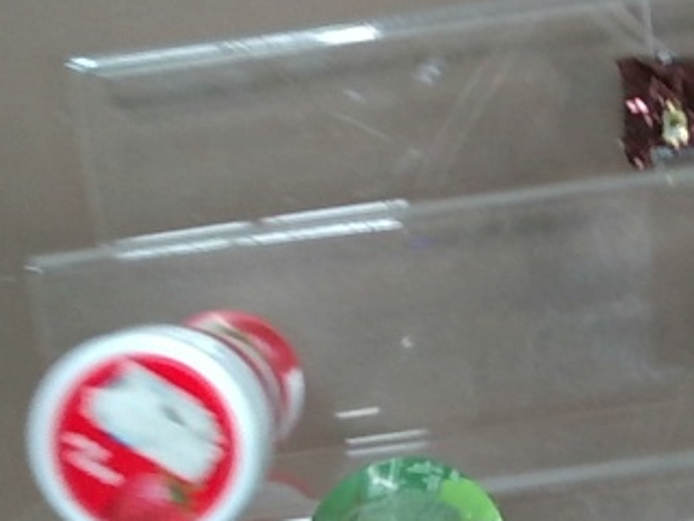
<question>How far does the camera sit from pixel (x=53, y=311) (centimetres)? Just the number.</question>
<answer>38.7</answer>
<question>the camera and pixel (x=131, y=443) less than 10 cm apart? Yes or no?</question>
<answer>no</answer>
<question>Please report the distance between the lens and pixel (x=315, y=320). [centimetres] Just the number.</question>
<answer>37.4</answer>
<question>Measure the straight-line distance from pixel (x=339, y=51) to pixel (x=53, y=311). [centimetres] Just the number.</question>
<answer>17.0</answer>
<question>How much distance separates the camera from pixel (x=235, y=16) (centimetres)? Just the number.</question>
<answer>37.7</answer>
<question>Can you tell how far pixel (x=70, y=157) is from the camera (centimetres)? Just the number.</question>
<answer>38.5</answer>
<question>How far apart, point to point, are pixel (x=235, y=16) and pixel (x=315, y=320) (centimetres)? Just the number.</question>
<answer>13.5</answer>
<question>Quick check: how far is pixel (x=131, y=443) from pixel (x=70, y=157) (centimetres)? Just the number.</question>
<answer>21.2</answer>
